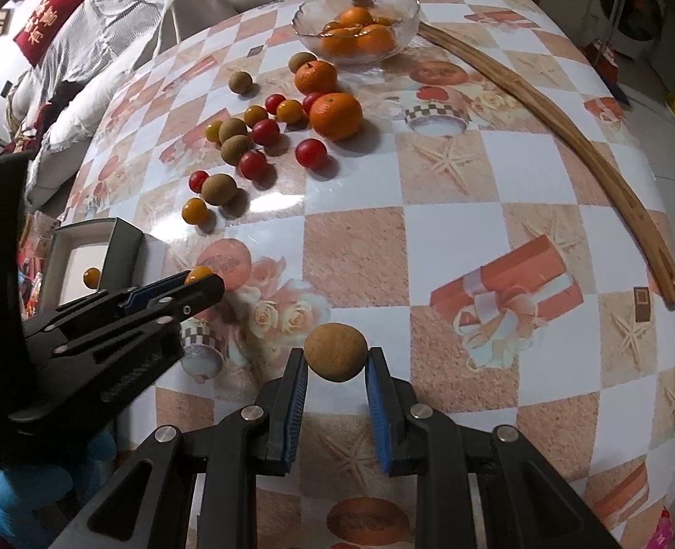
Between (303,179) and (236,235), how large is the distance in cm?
6.3

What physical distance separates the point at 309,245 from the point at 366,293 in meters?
0.05

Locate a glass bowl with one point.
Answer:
[400, 8]

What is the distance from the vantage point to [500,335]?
14.5cm

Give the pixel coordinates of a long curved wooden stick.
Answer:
(577, 140)

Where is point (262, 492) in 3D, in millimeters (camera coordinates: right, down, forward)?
(-51, 148, 152)

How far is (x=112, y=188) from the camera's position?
0.28 meters

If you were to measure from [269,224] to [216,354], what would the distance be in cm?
9.9

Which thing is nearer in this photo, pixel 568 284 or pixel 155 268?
pixel 568 284

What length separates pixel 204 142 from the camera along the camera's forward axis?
0.800 feet

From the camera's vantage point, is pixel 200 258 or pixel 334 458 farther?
pixel 200 258

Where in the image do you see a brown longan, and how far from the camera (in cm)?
(336,350), 10.4 cm

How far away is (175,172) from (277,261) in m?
0.16

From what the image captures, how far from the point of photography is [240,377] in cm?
17.6

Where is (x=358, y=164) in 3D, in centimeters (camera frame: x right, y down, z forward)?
(1.5, -7.8, 19.4)

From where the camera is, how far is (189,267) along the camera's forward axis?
0.21 m

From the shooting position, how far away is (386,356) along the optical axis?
0.16m

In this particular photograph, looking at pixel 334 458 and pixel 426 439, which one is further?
pixel 334 458

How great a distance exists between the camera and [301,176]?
0.20m

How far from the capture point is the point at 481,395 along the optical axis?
0.459ft
